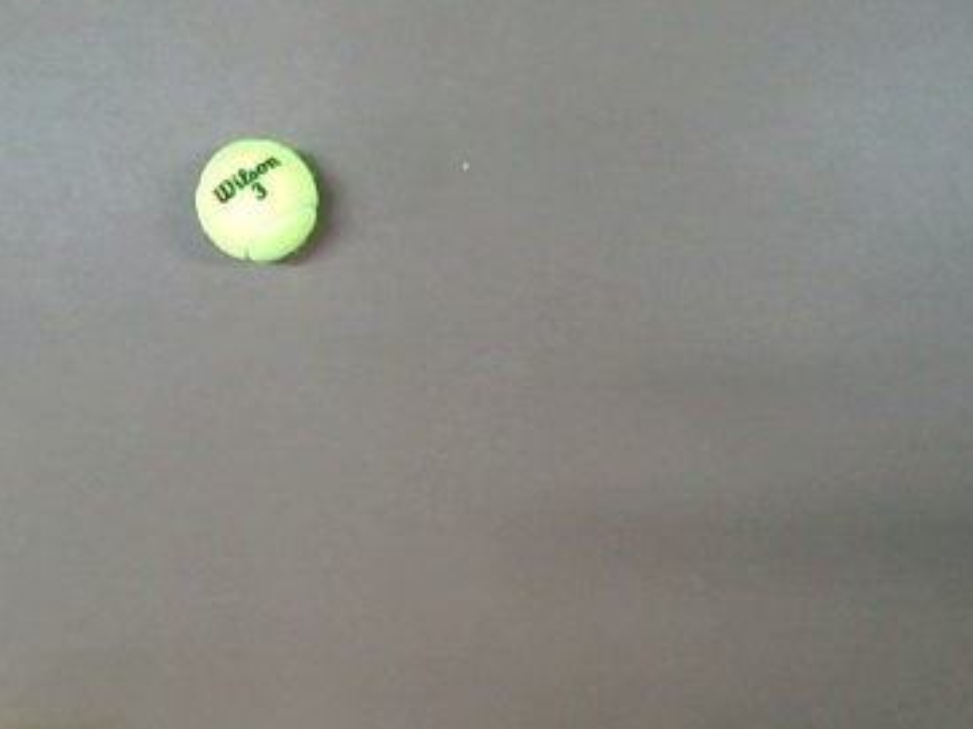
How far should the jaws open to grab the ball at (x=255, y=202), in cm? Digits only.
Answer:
6.7
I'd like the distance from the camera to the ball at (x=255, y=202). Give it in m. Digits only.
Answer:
0.571
